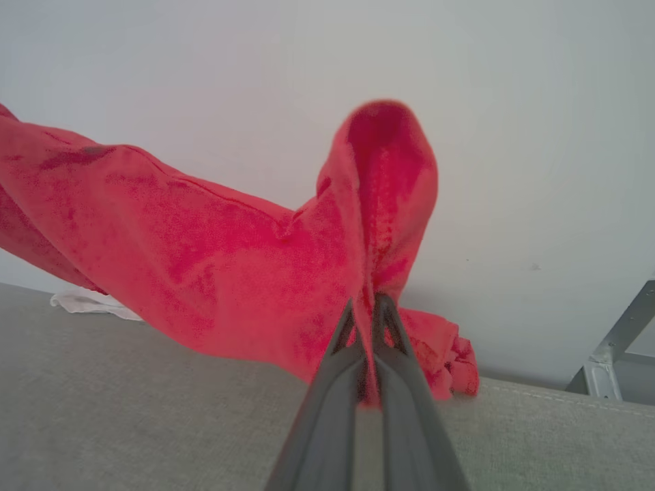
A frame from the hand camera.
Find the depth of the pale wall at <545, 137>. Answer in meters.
The distance between the lens and the pale wall at <545, 137> is 0.222 m.

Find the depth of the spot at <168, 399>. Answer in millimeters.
The distance from the camera to the spot at <168, 399> is 244 mm.

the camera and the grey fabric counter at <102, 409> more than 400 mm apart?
no

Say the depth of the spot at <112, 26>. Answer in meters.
From where the picture was taken, the spot at <112, 26> is about 0.260 m away.

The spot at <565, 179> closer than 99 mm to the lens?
no

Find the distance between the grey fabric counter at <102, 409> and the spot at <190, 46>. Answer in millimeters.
The direct distance between the grey fabric counter at <102, 409> and the spot at <190, 46> works out to 261 mm.

